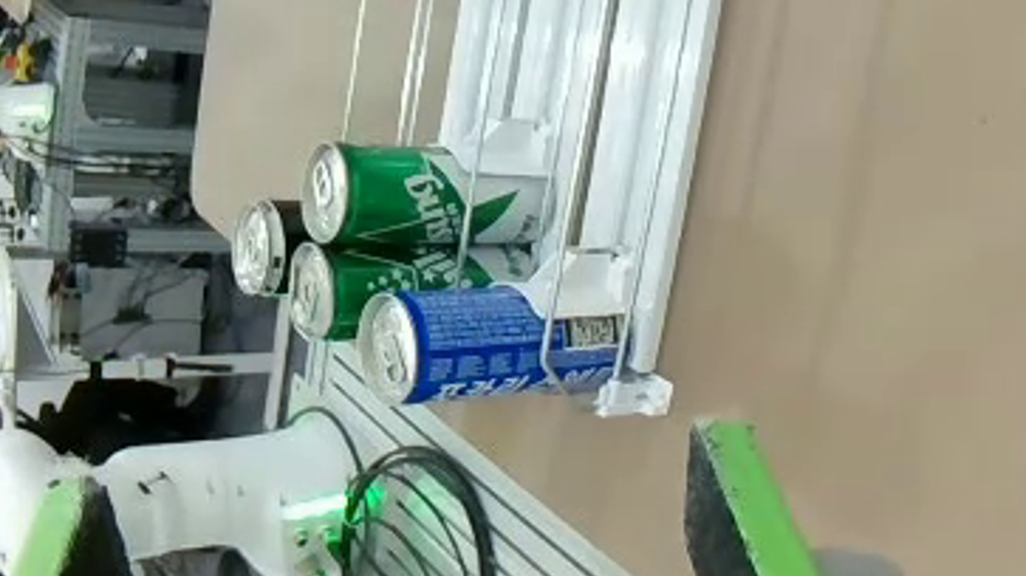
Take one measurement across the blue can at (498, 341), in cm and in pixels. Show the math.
True span ≈ 13.0 cm
Edges: (360, 350), (620, 334)
Span in pixels = √((620 - 360)² + (350 - 334)²) = 260 px
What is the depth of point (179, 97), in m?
3.05
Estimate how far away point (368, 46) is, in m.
0.78
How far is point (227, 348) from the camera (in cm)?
346.1
